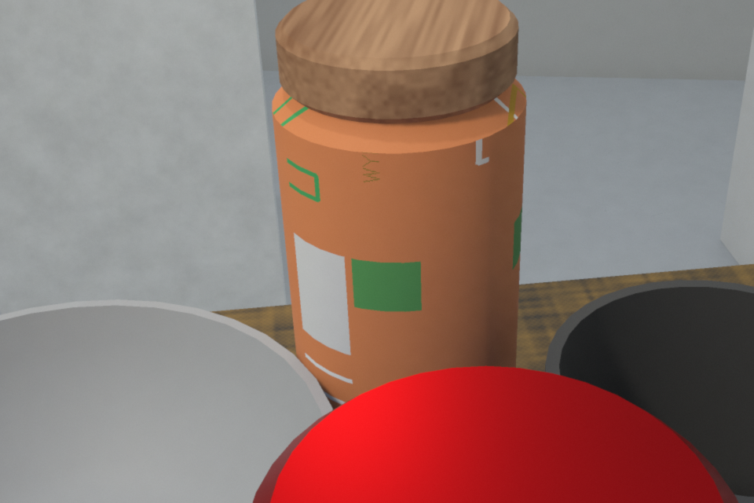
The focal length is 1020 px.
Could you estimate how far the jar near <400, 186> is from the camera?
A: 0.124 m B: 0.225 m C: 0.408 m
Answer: B: 0.225 m
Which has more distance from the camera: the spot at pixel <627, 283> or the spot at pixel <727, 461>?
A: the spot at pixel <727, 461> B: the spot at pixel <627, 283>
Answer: B: the spot at pixel <627, 283>
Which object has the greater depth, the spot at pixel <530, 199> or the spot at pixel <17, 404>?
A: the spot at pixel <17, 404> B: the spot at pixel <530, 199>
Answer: B: the spot at pixel <530, 199>
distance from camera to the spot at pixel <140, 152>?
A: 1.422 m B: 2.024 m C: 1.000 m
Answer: A: 1.422 m
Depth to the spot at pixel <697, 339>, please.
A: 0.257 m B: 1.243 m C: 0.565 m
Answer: A: 0.257 m
